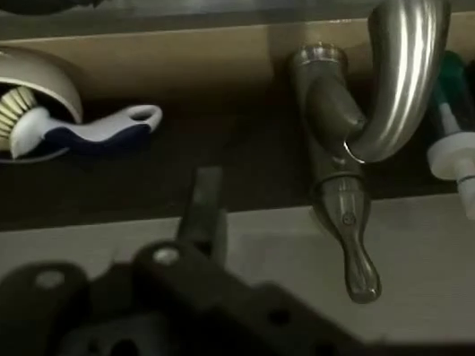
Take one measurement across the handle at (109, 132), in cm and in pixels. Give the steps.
Physical size ~ 9.7 cm
Opposite edges: (61, 146), (161, 119)
Size in the image = sqrt((161 - 61)**2 + (146 - 119)**2) = 104 px
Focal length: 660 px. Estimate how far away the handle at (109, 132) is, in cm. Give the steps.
Depth = focal length * physical size / size in the image = 660 * 9.7 / 104 = 61.6 cm
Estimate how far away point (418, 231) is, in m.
0.67
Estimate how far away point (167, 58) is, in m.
0.62
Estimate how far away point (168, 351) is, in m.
0.12
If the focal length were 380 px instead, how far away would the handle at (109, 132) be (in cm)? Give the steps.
Depth = focal length * physical size / size in the image = 380 * 9.7 / 104 = 35.4 cm
